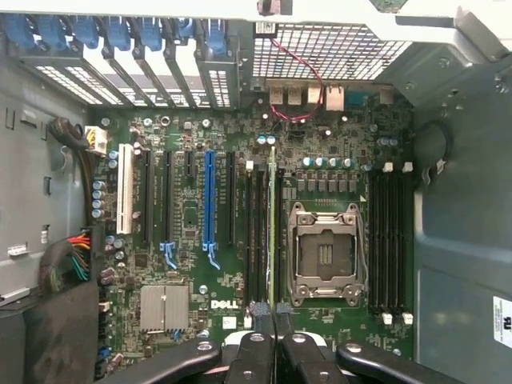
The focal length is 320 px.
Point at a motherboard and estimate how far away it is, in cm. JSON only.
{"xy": [232, 211], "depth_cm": 31.2}
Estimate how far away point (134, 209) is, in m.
0.310
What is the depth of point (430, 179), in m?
0.297
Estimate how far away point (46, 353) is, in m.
0.209
